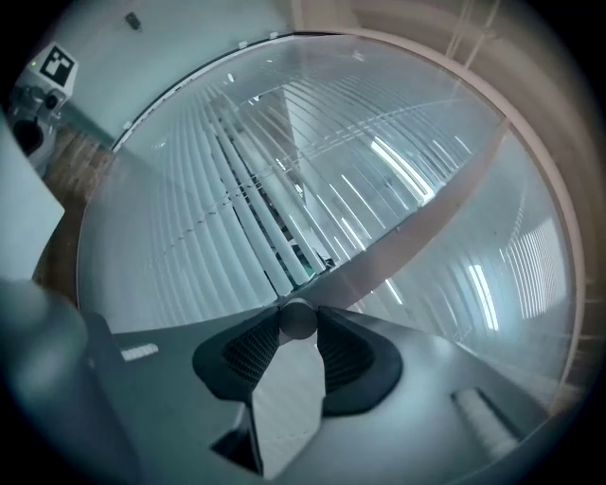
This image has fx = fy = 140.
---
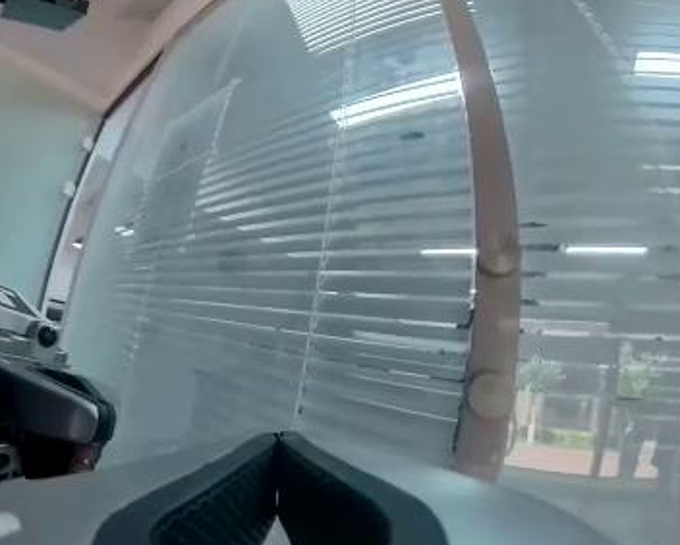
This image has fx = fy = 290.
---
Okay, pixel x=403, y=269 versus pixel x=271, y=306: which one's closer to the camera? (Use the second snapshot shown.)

From the camera's viewpoint, the closer of pixel x=403, y=269 and pixel x=271, y=306 is pixel x=403, y=269.

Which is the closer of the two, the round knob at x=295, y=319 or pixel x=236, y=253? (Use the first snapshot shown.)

In the comparison between the round knob at x=295, y=319 and pixel x=236, y=253, the closer to the camera is the round knob at x=295, y=319.

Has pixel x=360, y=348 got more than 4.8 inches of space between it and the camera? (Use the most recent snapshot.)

yes

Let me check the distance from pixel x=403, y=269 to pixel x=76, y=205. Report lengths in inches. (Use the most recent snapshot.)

The estimated distance from pixel x=76, y=205 to pixel x=403, y=269 is 80.7 inches.

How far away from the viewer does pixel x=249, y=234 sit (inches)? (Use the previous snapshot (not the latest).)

From the look of it, pixel x=249, y=234 is 6.9 inches from the camera.

